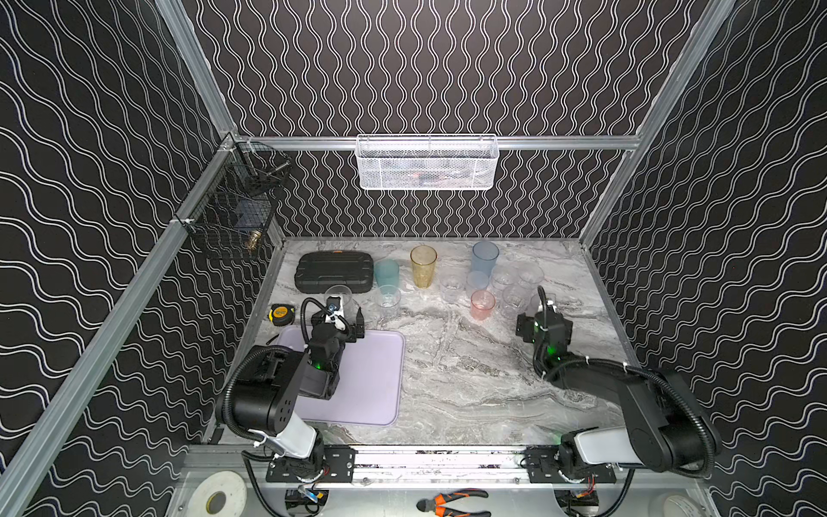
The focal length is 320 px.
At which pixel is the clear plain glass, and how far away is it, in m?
(452, 282), 1.075 m
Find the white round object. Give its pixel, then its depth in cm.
(674, 505), 71.2 cm
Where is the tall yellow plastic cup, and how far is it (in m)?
(424, 263), 0.975 m
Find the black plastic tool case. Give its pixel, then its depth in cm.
(352, 272), 102.5 cm
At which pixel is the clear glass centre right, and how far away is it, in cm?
(505, 281), 108.5 cm
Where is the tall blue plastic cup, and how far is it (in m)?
(485, 254), 0.983 m
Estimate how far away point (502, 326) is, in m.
1.00
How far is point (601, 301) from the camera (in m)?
1.06
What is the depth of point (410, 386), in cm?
88.0
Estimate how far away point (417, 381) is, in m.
0.89
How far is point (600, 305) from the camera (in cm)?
104.9
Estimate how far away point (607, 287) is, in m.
1.13
